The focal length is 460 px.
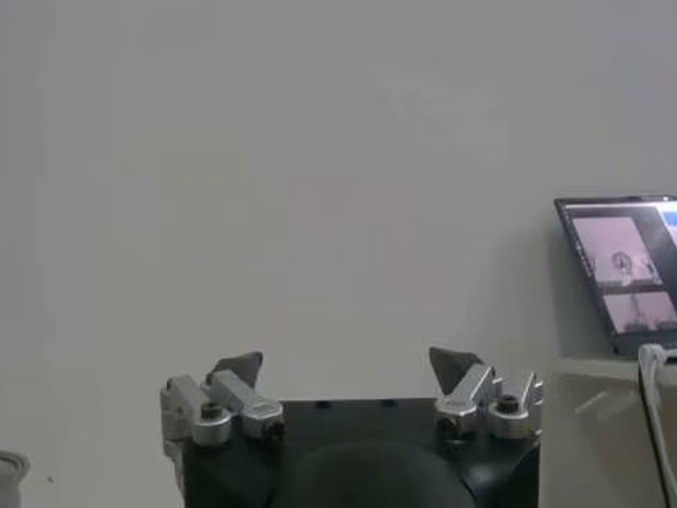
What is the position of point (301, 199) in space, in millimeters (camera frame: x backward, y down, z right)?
(-662, -79, -54)

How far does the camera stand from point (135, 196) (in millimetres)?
628

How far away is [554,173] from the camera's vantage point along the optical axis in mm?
752

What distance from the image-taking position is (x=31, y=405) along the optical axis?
1.913ft

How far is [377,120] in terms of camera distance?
2.295 feet

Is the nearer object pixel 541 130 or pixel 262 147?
pixel 262 147

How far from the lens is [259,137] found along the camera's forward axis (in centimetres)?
66.0

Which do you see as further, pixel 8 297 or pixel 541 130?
pixel 541 130

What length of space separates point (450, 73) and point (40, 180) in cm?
62.7

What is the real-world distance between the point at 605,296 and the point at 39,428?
0.799m

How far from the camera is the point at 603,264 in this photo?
0.676 m

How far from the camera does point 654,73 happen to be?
0.828 m

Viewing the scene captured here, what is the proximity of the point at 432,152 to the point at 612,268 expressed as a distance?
32.1 centimetres

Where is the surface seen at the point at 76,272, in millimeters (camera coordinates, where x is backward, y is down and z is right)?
(-607, 25, -354)

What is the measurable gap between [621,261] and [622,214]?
89 mm

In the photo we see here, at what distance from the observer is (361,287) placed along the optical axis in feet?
2.177

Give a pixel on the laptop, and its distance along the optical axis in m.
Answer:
(670, 278), 0.690 m
